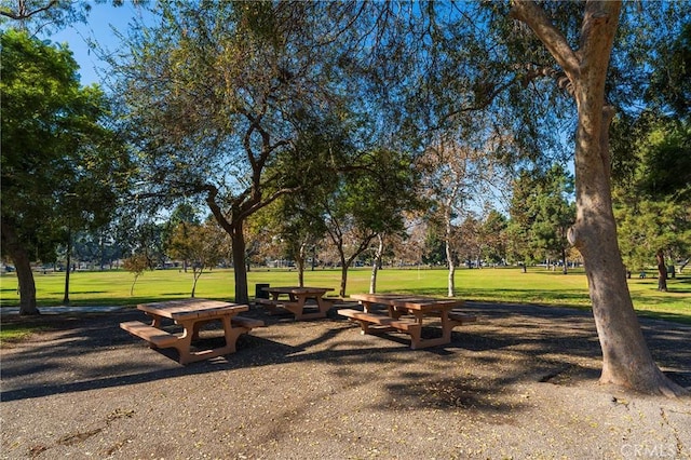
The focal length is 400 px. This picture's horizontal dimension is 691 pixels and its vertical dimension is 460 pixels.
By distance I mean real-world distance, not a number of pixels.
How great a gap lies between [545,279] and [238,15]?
47118mm

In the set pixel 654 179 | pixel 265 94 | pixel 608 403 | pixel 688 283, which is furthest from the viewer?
pixel 688 283

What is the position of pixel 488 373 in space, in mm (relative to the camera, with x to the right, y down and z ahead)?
(1894, 1894, 5234)

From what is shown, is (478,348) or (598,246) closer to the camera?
(598,246)

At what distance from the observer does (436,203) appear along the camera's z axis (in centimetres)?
1333

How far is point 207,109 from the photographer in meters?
7.58

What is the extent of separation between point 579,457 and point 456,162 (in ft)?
46.5

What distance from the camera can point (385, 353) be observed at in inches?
248

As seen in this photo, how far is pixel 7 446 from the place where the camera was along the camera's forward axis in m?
3.38

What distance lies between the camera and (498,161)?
10.0 m

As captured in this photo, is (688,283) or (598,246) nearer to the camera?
(598,246)

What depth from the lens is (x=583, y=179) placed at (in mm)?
4797

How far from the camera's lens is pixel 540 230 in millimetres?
57125

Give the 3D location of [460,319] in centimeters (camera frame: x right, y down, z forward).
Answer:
(215, 166, 739)

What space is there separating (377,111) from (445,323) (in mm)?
4659

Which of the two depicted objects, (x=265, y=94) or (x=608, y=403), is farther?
(x=265, y=94)

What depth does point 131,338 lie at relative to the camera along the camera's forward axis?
25.8 feet

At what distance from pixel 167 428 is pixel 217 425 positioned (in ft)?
1.47

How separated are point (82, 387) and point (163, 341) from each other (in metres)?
1.05

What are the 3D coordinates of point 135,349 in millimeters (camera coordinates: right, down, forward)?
(-3674, 2087, 6918)

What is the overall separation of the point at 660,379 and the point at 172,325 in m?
8.97

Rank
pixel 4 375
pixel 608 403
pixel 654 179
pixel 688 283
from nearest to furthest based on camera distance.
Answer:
pixel 608 403 < pixel 4 375 < pixel 654 179 < pixel 688 283

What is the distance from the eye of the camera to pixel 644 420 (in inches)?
143
